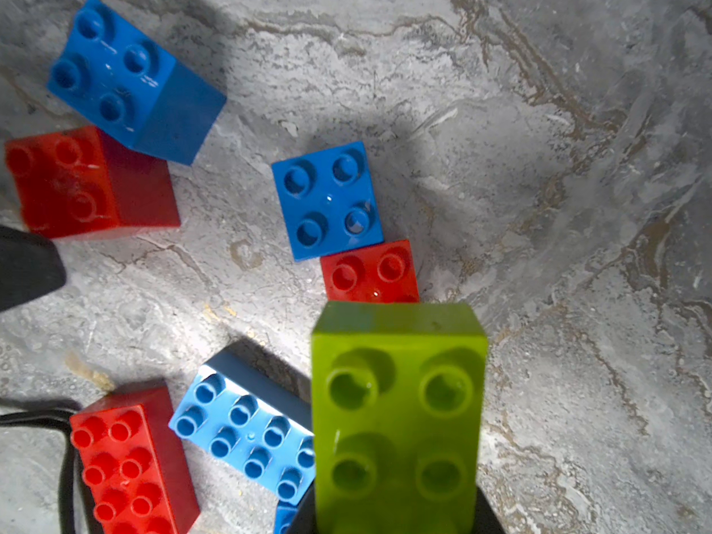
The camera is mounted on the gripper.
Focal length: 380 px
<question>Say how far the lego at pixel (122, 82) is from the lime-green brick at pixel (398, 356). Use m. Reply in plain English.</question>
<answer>The distance from the lego at pixel (122, 82) to the lime-green brick at pixel (398, 356) is 0.127 m.</answer>
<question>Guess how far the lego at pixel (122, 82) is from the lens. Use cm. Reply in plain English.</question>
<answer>The lego at pixel (122, 82) is at a depth of 12.2 cm.</answer>
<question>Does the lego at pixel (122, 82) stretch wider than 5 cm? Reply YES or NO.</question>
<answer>NO.</answer>
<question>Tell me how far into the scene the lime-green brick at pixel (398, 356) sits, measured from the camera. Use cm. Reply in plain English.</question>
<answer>From the viewpoint of this photo, the lime-green brick at pixel (398, 356) is 6.7 cm away.</answer>
